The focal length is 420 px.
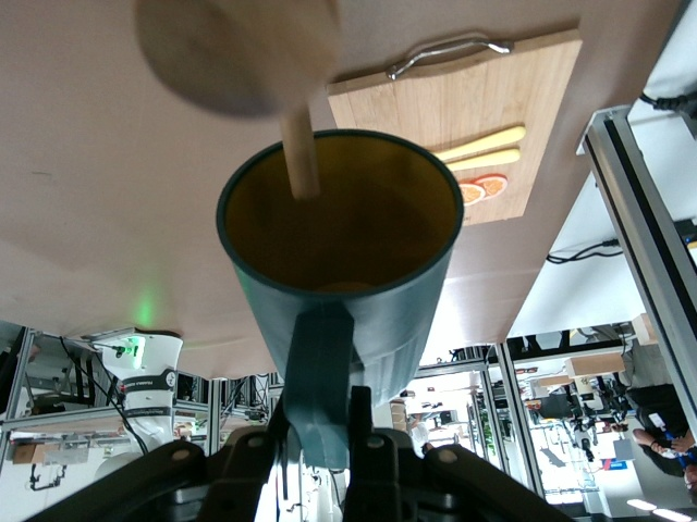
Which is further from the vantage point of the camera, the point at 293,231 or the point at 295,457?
the point at 293,231

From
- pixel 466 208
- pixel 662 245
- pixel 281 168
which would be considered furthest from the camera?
pixel 466 208

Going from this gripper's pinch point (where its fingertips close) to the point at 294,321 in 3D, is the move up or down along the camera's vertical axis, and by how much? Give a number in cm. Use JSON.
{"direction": "up", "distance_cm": 4.5}

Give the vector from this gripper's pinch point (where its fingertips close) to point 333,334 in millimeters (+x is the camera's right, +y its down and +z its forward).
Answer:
(5, -42, -40)

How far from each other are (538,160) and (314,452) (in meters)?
0.520

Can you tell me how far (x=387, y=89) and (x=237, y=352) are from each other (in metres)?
1.151

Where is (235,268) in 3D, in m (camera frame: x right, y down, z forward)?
(-0.037, 0.001, 0.133)

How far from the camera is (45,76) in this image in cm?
38.0

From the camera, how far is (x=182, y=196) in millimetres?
565

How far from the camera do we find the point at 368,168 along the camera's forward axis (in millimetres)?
178

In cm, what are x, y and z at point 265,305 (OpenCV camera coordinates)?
(-2.8, 1.3, 13.5)

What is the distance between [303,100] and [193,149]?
0.390 meters

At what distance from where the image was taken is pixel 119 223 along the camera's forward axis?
2.008ft

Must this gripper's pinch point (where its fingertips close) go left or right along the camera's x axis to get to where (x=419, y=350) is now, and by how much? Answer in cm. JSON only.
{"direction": "right", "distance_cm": 3.8}

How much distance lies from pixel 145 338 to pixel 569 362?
2.042 meters

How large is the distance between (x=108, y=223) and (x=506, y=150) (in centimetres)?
55.6

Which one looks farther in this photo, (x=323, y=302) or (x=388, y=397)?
(x=388, y=397)

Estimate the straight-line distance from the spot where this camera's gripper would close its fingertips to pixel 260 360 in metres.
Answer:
1.421

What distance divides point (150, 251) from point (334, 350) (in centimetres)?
66.5

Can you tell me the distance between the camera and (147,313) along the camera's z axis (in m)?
0.967

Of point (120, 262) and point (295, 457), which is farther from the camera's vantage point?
point (120, 262)

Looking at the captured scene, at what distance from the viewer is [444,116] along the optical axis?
45.3 centimetres

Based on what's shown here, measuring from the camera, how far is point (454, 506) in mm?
103

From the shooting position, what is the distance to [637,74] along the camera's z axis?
44.1 cm

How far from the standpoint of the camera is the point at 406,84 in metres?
0.407

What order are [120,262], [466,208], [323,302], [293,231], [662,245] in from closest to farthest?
[323,302]
[293,231]
[662,245]
[466,208]
[120,262]

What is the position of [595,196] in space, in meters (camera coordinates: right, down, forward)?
(0.391, -0.112, 0.674)
